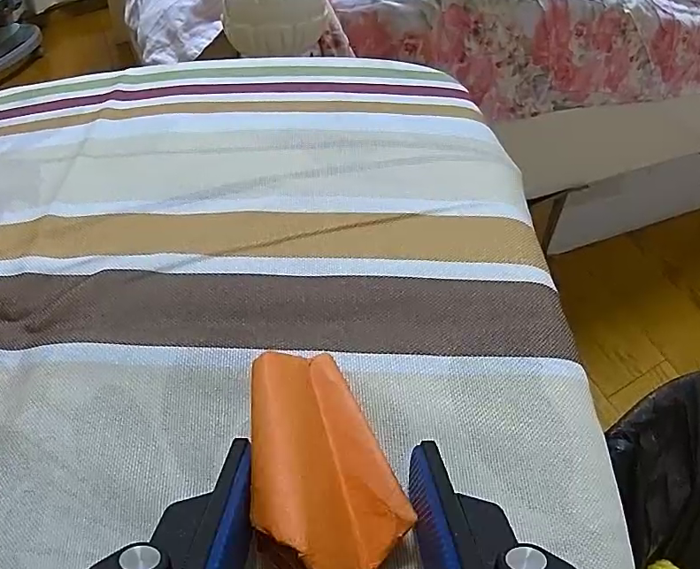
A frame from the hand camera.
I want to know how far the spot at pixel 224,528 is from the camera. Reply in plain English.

Around 8.4 cm.

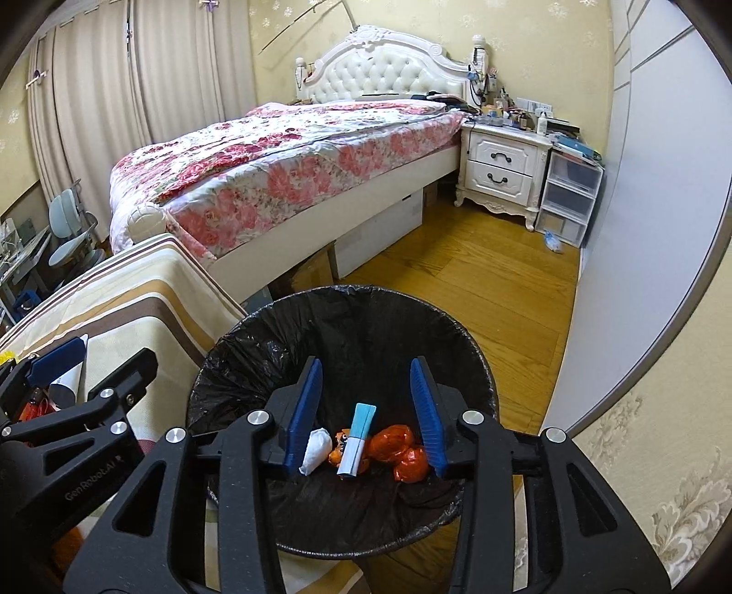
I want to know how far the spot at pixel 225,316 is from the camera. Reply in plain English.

Around 37.1 cm.

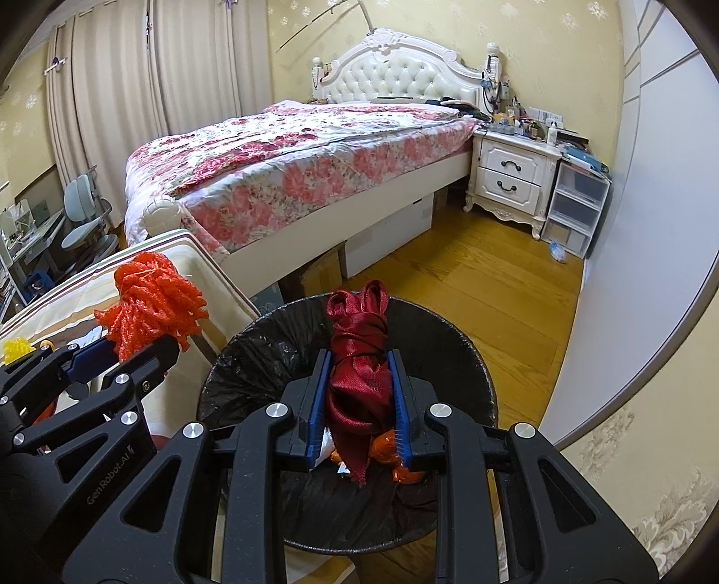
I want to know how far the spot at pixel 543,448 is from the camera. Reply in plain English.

Around 5.4 cm.

